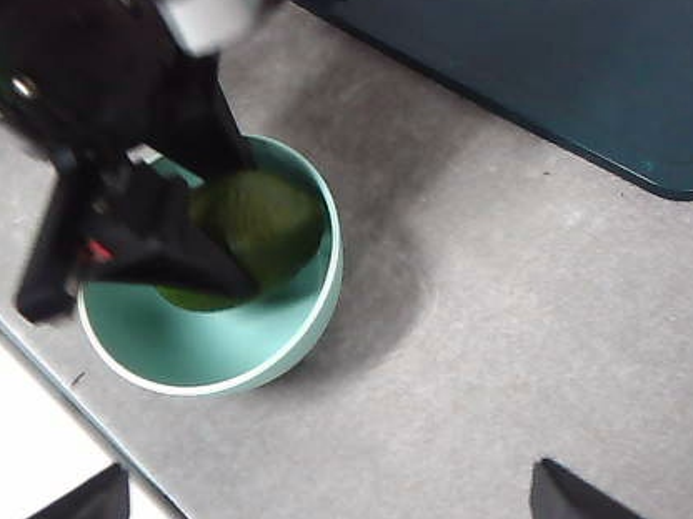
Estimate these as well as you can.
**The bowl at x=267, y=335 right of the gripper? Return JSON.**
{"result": false}

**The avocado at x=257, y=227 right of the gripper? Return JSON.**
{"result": false}

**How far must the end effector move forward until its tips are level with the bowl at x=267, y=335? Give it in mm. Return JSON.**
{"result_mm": 221}

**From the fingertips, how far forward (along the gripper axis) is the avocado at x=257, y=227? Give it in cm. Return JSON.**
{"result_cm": 18.2}

